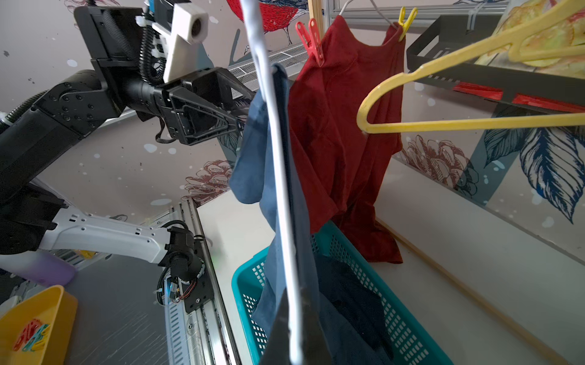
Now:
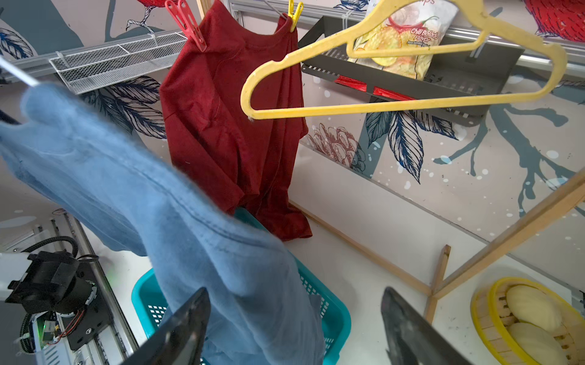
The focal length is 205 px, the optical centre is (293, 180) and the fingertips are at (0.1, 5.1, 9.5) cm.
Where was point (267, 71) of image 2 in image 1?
[395, 83]
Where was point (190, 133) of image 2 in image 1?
[301, 144]
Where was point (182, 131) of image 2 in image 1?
[296, 142]
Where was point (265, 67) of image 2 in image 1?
[393, 80]
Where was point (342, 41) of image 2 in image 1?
[506, 42]
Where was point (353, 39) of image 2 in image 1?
[524, 37]
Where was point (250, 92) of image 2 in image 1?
[370, 106]
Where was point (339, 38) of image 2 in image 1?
[501, 38]
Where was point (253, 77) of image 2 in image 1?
[376, 90]
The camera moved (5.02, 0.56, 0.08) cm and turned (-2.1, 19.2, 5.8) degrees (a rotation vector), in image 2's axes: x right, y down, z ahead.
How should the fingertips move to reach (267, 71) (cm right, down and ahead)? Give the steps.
Same point in image 1: (395, 83)
Lens distortion: small
With the camera's turn undone = (395, 83) rotated by (2.1, -19.2, -5.8) degrees = (311, 77)
Shift in x = 311 − 267 = 44 px
Pixels from centre = 311 − 293 = 18 px
Depth = (focal length × move right − pixels from centre × move ahead) / shift = (205 × 5.02 − 18 × 0.08) / 44 = (1029.1 − 1.44) / 44 = 1027.66 / 44 = 23.4 cm
Right of the camera ≈ -2.9 cm
Down from the camera ≈ -11.6 cm
From the fingertips = (right, down, depth) − fingertips = (-2.9, -11.6, 23.4) − (0.1, 5.1, 9.5) = (-3.0, -16.7, 13.9) cm
Between the fingers? no
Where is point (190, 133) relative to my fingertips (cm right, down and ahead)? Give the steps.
Same point in image 1: (301, 144)
Lens distortion: small
With the camera's turn undone = (301, 144) rotated by (2.1, -19.2, -5.8) degrees = (226, 137)
Shift in x = 226 − 190 = 36 px
Pixels from centre = 226 − 293 = -67 px
Depth = (focal length × move right − pixels from centre × move ahead) / shift = (205 × 5.02 − (-67) × 0.08) / 36 = (1029.1 − (-5.36)) / 36 = 1034.46 / 36 = 28.7 cm
Right of the camera ≈ -14.3 cm
Down from the camera ≈ -6.1 cm
From the fingertips = (right, down, depth) − fingertips = (-14.3, -6.1, 28.7) − (0.1, 5.1, 9.5) = (-14.4, -11.2, 19.2) cm
Between the fingers? no
